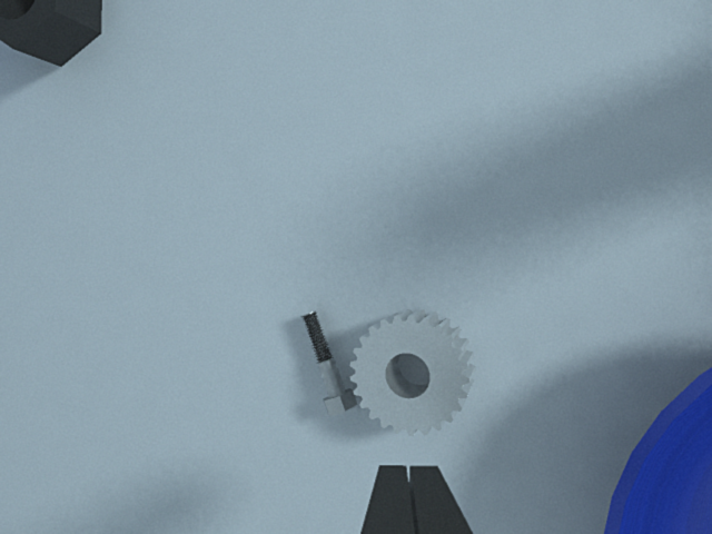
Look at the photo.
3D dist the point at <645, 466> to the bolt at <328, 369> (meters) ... 0.09
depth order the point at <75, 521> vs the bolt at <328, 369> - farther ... point at <75, 521>
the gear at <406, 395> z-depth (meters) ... 0.15
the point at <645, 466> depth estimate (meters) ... 0.12
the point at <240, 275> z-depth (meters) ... 0.18
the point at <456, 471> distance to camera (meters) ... 0.16
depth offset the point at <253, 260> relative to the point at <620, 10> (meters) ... 0.04
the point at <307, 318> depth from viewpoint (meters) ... 0.17
